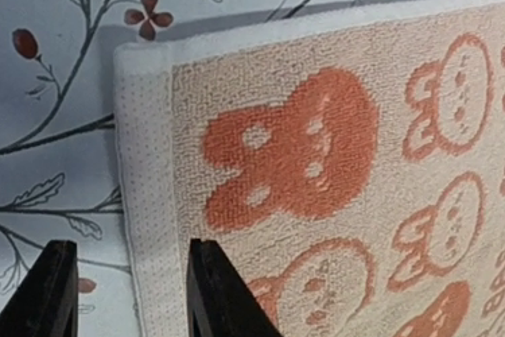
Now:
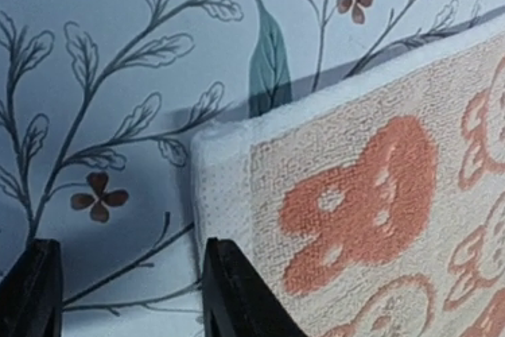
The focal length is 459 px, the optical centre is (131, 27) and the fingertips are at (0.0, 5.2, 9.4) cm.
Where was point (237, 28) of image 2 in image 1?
out of view
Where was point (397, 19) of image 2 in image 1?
out of view
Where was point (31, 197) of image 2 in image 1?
[91, 6]
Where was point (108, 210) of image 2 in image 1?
[155, 30]
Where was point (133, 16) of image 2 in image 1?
out of view
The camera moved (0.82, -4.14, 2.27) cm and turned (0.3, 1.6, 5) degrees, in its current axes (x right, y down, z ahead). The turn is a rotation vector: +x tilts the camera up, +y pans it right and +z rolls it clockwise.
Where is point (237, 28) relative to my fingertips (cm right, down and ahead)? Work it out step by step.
Match in image 1: out of view, so can't triangulate
Depth: about 11.0 cm
Right of the camera = (x - centre x) * depth / focal length = (237 - 131) * 11.0 / 459 = 2.5 cm
Down from the camera = (y - centre y) * depth / focal length = (28 - 27) * 11.0 / 459 = 0.0 cm
From the fingertips = (right, down, depth) - fingertips = (2.5, 0.0, 11.0) - (0.0, 5.2, 9.4) = (2.5, -5.2, 1.6) cm
Is that point where the fingertips would close? no
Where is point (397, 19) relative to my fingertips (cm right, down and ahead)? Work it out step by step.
Match in image 1: out of view, so can't triangulate
Depth: about 12.5 cm
Right of the camera: about 8.2 cm
Down from the camera: about -0.2 cm
From the fingertips = (right, down, depth) - fingertips = (8.2, -0.2, 12.5) - (0.0, 5.2, 9.4) = (8.2, -5.4, 3.1) cm
Is that point where the fingertips would close? no
